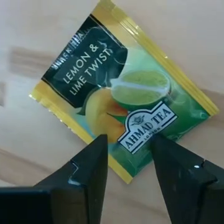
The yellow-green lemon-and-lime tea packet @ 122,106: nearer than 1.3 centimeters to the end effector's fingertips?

No

